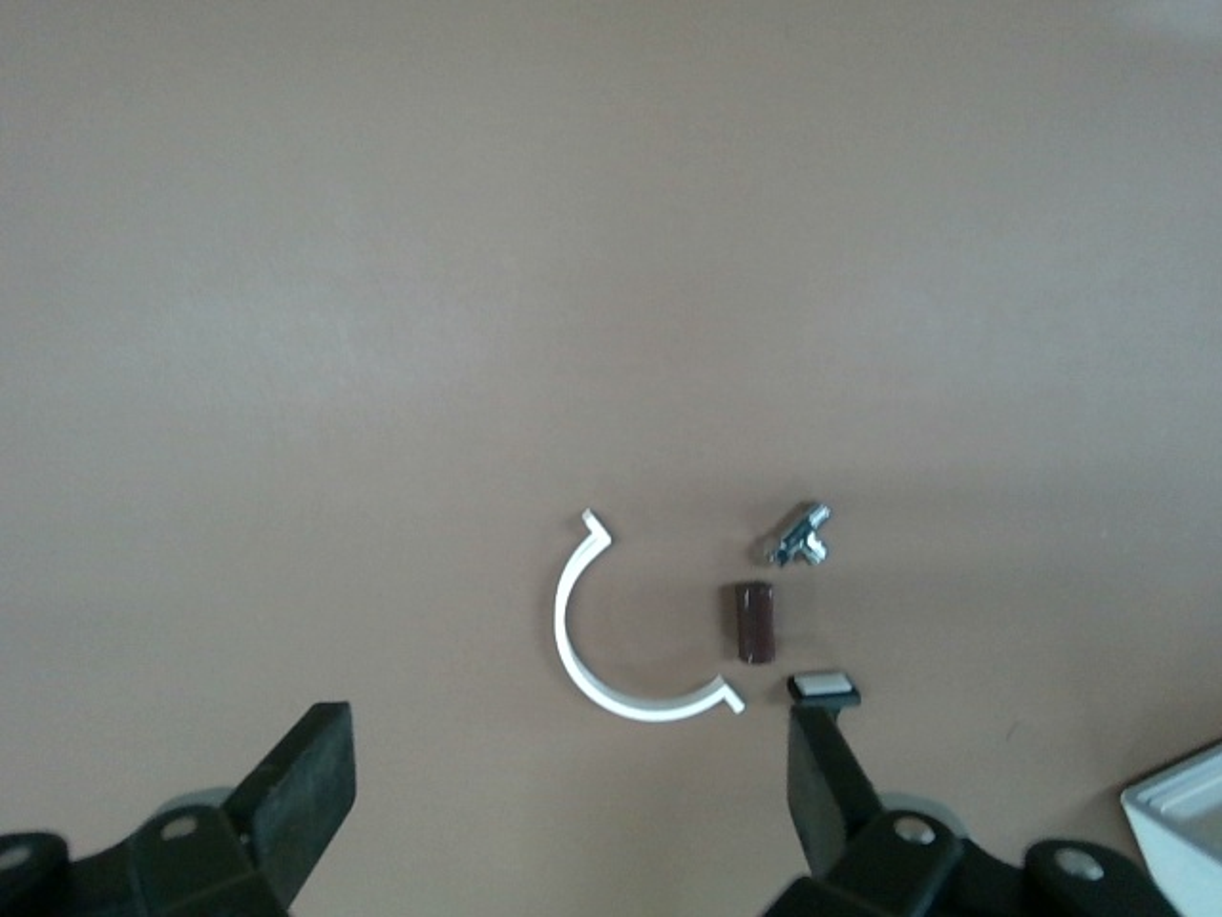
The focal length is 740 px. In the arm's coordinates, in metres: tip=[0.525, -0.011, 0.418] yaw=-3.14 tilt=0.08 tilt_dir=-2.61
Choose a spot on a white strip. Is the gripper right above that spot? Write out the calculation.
White strip: pixel (634, 707)
Spot straight below the gripper: (567, 521)
Offset right in the image ~ 0.051 m
Offset up in the image ~ -0.148 m
Image right, in the arm's axes = (cos(yaw), sin(yaw)) = (cos(-3.14), sin(-3.14)) = (-1.000, -0.002)
Image up, in the arm's axes = (-sin(yaw), cos(yaw)) = (0.002, -1.000)
Move = offset right * image right + offset up * image up = 0.051 * (-1.000, -0.002) + (-0.148) * (0.002, -1.000) = (-0.051, 0.148) m
New position = tip + move = (0.525, -0.011) + (-0.051, 0.148) = (0.474, 0.137) m
Length of the move = sqrt((-0.051)**2 + 0.148**2) = 0.157 m
Lined up (within 0.02 m)? 0.157 >= 0.02, so no
